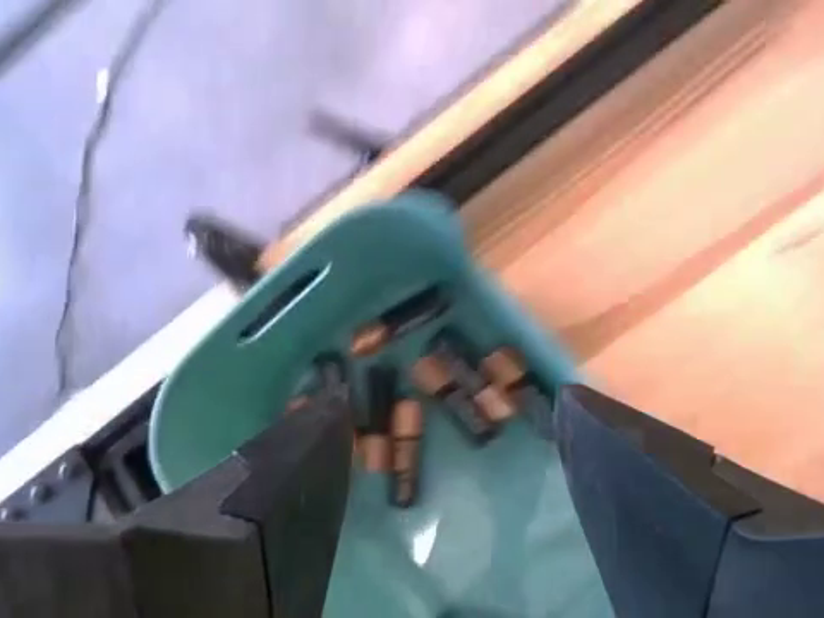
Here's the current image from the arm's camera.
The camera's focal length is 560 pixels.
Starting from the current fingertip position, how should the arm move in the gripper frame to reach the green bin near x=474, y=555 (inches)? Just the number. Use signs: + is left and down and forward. [-0.7, 5.4, 4.2]
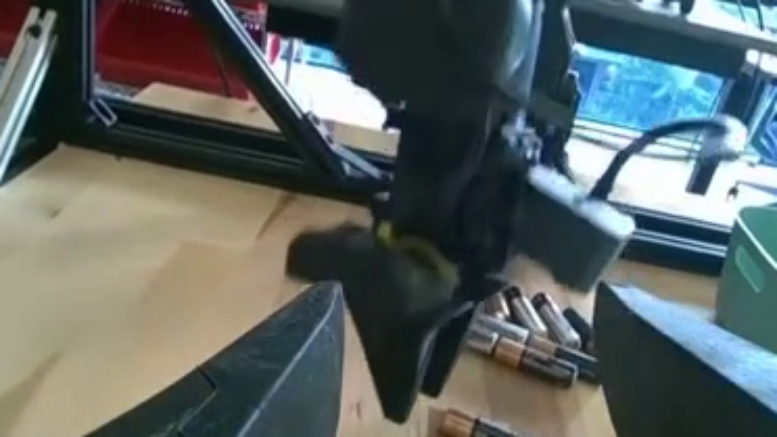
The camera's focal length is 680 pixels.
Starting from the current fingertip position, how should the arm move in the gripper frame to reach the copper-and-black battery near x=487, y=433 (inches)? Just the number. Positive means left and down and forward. [-1.1, 7.0, 7.1]
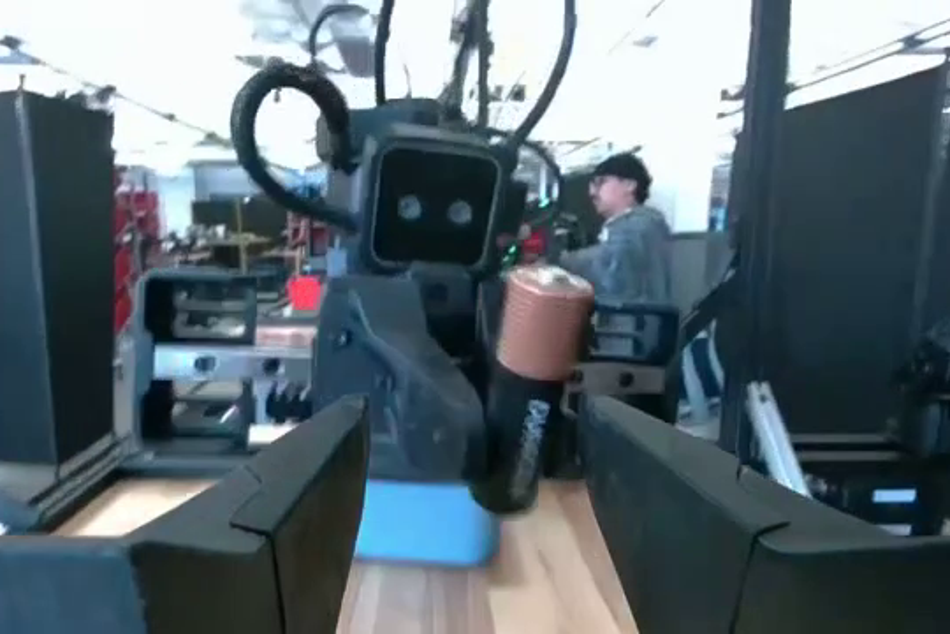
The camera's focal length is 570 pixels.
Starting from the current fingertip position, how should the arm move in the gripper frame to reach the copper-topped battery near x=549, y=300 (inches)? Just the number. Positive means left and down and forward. [-0.6, -0.8, 0.6]
